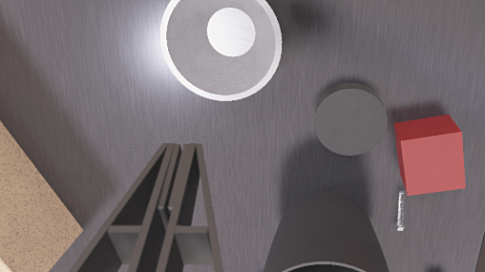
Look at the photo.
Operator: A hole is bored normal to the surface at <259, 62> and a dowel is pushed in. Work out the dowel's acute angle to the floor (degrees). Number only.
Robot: 31
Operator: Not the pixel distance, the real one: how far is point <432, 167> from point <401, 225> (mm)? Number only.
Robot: 79
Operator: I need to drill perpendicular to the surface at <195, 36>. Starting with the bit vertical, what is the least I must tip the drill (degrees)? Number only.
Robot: 53
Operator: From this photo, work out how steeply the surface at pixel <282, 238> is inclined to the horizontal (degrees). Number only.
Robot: 85
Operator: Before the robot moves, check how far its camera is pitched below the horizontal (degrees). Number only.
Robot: 63
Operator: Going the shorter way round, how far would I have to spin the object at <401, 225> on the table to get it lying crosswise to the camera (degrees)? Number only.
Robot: 85
